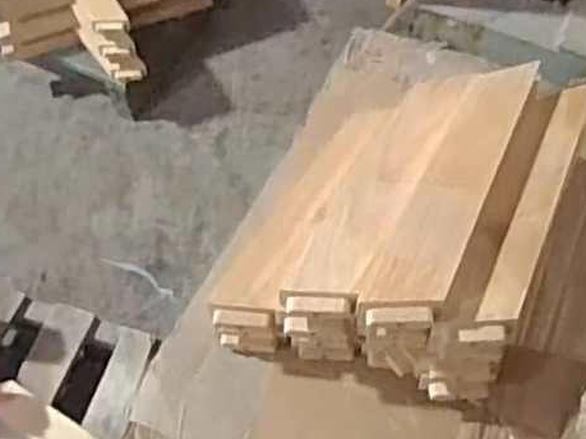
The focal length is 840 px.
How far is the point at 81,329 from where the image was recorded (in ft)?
4.78

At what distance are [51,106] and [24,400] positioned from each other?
0.67 m

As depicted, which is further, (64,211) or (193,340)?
(64,211)

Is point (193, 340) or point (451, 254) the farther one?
point (193, 340)

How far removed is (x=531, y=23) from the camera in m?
0.97

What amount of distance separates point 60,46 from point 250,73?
395 millimetres

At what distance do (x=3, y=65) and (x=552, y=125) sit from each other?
1.34m

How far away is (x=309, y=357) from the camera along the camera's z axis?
0.81 meters

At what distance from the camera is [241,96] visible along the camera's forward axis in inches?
70.68

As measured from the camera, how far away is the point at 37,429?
1.38 m

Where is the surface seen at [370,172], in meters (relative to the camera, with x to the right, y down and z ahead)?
(0.071, -0.042, 0.766)

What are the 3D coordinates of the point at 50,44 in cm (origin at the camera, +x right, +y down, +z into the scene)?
(-48.1, -34.8, 170.2)

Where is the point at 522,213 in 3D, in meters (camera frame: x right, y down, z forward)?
(0.201, -0.005, 0.727)

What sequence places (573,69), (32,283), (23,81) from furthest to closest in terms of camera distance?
(23,81), (32,283), (573,69)

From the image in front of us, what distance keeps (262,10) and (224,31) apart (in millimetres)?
100

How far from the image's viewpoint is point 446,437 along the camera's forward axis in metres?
0.77

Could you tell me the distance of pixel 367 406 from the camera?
795 mm

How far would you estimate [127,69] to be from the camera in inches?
65.36

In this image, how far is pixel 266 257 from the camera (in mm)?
784

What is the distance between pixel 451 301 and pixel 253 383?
22.4 cm

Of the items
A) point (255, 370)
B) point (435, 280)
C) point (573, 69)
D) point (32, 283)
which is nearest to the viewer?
point (435, 280)

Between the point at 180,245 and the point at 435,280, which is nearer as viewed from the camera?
the point at 435,280

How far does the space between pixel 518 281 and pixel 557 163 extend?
12.9 centimetres
